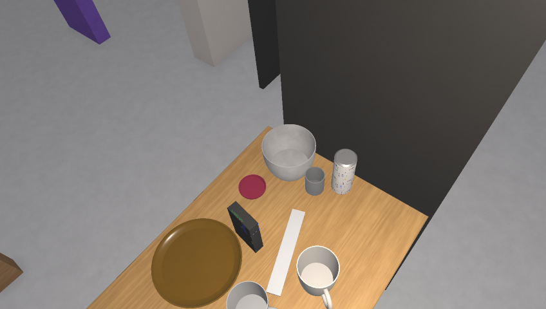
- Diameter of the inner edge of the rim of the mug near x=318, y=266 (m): 0.084
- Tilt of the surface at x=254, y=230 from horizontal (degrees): 89
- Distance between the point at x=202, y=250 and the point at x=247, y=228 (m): 0.178
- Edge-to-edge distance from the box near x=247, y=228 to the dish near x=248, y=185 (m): 0.072
